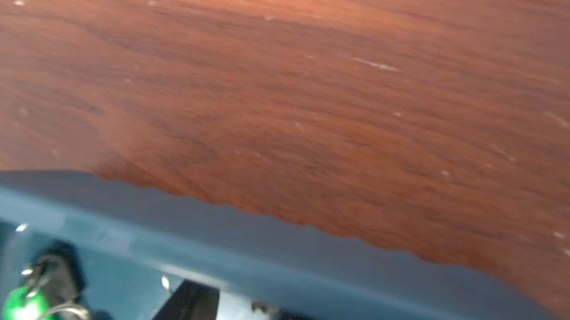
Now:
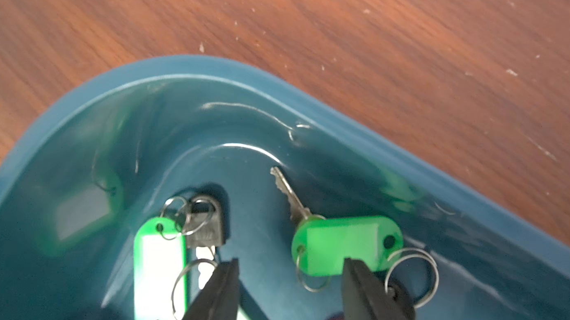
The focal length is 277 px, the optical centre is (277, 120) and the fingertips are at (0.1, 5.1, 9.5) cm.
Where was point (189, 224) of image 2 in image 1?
[35, 286]
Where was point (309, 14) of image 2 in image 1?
[102, 33]
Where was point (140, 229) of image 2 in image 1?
[7, 302]
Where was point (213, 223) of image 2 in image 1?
[59, 278]
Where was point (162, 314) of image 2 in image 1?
out of view
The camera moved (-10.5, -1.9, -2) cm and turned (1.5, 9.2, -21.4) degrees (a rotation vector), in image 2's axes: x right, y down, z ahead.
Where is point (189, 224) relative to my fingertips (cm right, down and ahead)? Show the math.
In image 1: (35, 286)
Lens distortion: small
Corrected for the turn = (35, 286) rotated by (-1.5, -9.2, 21.4) degrees = (-121, 199)
Shift in x = -121 - 189 = -310 px
Pixels from centre = -121 - 277 = -398 px
Depth = (focal length × move right - pixels from centre × move ahead) / shift = (277 × (-10.5) - (-398) × (-2)) / (-310) = (-2908.5 - 796) / (-310) = -3704.5 / (-310) = 11.9 cm
Right of the camera ≈ -3.8 cm
Down from the camera ≈ 4.2 cm
From the fingertips = (right, down, depth) - fingertips = (-3.8, 4.2, 11.9) - (0.1, 5.1, 9.5) = (-3.9, -0.9, 2.4) cm
Is that point where the fingertips would close? no
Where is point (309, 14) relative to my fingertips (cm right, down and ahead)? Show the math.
In image 1: (102, 33)
Lens distortion: small
Corrected for the turn = (102, 33) rotated by (-1.5, -9.2, 21.4) degrees = (86, -41)
Shift in x = 86 - 309 = -223 px
Pixels from centre = 86 - 277 = -191 px
Depth = (focal length × move right - pixels from centre × move ahead) / shift = (277 × (-10.5) - (-191) × (-2)) / (-223) = (-2908.5 - 382) / (-223) = -3290.5 / (-223) = 14.8 cm
Right of the camera ≈ 1.7 cm
Down from the camera ≈ -5.3 cm
From the fingertips = (right, down, depth) - fingertips = (1.7, -5.3, 14.8) - (0.1, 5.1, 9.5) = (1.6, -10.4, 5.3) cm
Is that point where the fingertips would close? no
